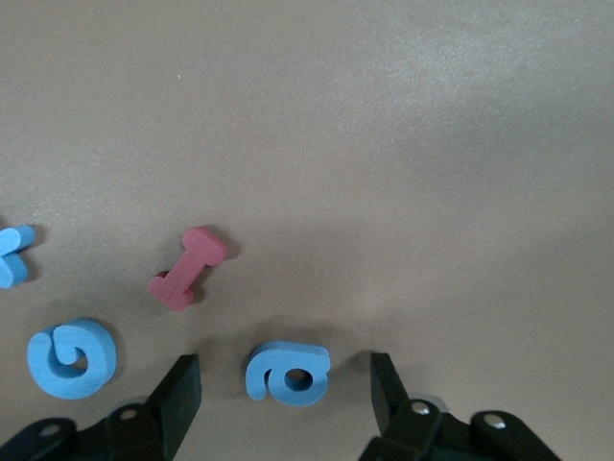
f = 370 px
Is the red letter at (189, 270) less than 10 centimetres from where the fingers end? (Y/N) Y
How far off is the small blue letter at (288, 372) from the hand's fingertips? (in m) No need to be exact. 0.01 metres
